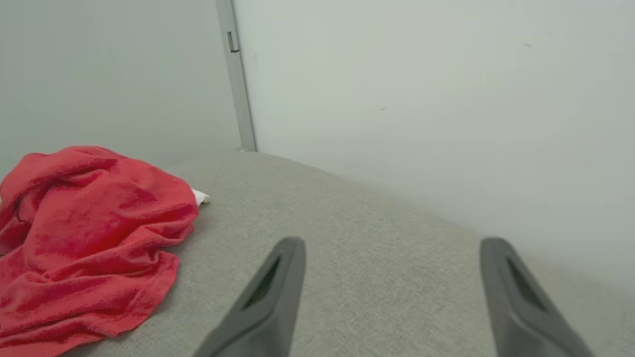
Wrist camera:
Query: Report the depth value at the spot at x=76, y=29. I need it in metres.
Result: 0.697 meters
Query: Checking: how far is the spot at x=267, y=60 from the spot at x=76, y=29 in metres?
Result: 0.288 meters
Query: the spot at x=96, y=114 further from lens than the garment @ x=72, y=248
Result: yes
